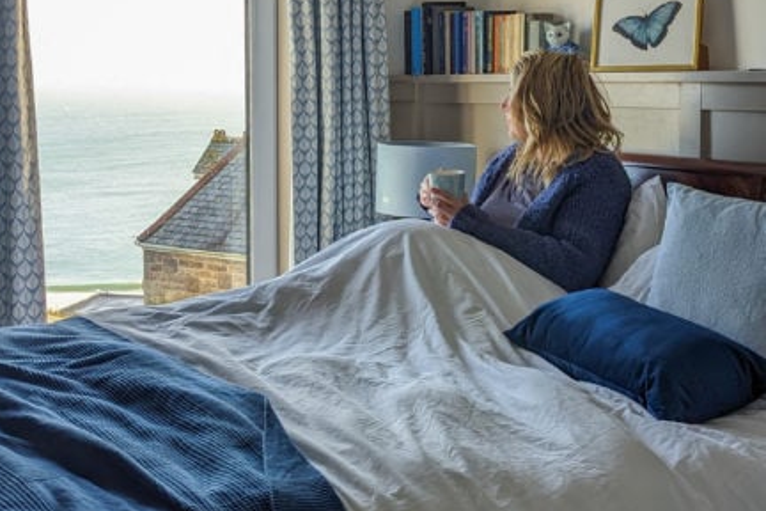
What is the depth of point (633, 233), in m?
2.72
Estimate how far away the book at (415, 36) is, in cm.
430.5
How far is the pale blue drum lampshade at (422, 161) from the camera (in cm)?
368.2
